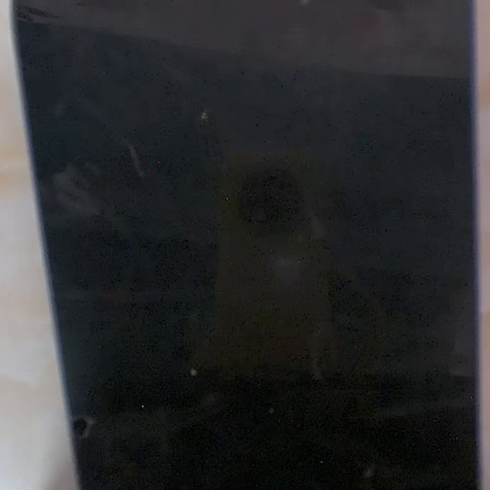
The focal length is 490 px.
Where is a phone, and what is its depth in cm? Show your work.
Pixel: (246, 54)
Edges: (57, 330), (476, 319)
Size in pixels = sqrt((476 - 57)^2 + (330 - 319)^2) = 419 px
Real size ≈ 7.1 cm
Depth = focal length * real size / size in pixels = 490 * 7.1 / 419 = 8.3 cm
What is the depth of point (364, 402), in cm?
8.4
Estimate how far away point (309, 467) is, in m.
0.09
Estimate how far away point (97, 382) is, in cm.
8.4
